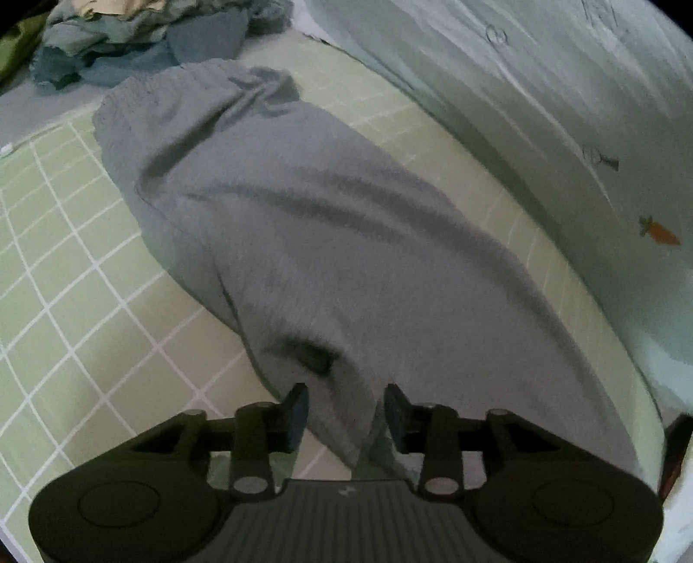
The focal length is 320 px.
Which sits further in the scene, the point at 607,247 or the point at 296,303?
the point at 607,247

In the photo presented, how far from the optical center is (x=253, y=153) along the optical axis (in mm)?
232

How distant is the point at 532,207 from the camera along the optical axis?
1.327 feet

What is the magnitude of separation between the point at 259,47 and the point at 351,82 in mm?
153

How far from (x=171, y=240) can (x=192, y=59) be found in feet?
0.86

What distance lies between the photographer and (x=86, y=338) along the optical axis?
149mm

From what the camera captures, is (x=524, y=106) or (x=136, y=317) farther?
(x=524, y=106)

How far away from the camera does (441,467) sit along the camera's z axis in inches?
2.53

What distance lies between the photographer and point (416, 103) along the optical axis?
0.42 meters

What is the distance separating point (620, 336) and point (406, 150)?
486 mm

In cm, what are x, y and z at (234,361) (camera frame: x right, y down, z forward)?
(-6.7, 3.1, 18.3)

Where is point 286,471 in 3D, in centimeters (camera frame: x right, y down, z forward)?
(-3.4, 9.2, 16.6)

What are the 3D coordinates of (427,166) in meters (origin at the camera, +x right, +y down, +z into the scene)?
(0.098, -0.173, 0.347)

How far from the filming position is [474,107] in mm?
354

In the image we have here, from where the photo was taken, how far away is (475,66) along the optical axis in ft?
0.99

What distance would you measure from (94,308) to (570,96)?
503mm

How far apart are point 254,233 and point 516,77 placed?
37.3 centimetres

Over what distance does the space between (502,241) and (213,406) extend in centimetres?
34.8

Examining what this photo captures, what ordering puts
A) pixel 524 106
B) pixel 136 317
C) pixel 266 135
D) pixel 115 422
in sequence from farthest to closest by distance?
pixel 524 106
pixel 266 135
pixel 136 317
pixel 115 422

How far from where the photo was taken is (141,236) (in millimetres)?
187

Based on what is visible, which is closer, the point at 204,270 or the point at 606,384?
the point at 204,270

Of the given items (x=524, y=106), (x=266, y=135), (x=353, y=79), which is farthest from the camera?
(x=353, y=79)

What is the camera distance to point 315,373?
6.97 inches
